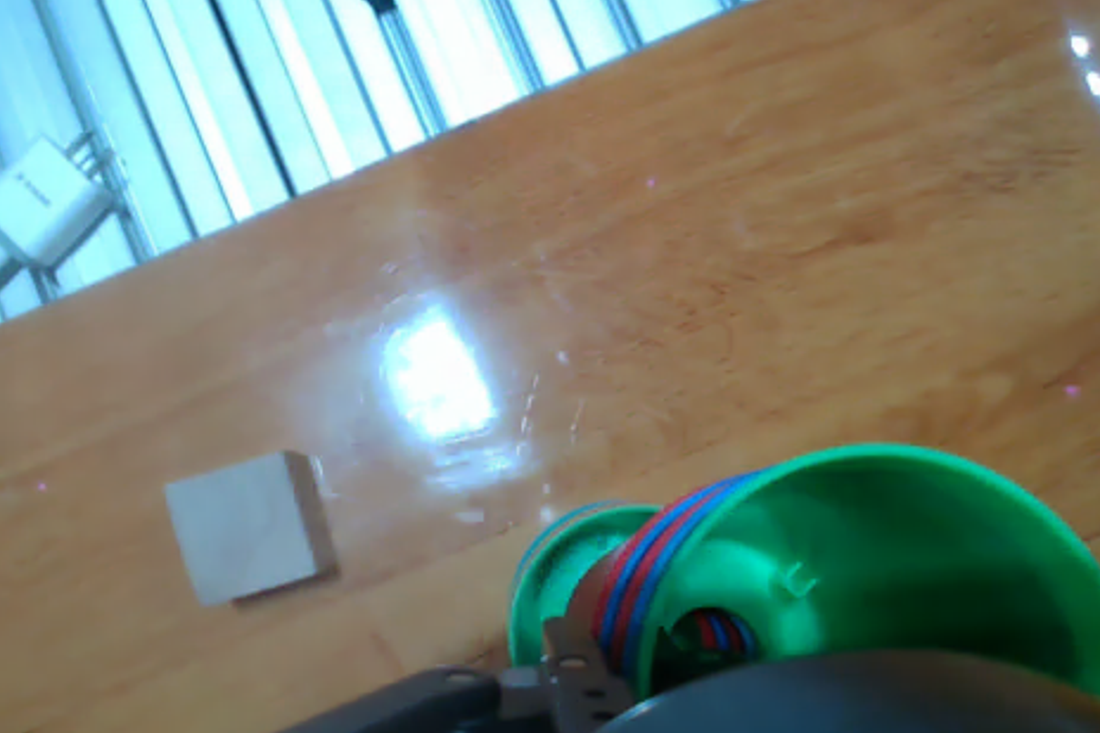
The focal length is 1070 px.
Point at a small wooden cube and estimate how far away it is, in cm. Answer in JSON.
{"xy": [247, 508], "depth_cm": 40.0}
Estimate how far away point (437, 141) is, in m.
0.460
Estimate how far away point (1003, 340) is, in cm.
43.6
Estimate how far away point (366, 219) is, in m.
0.459
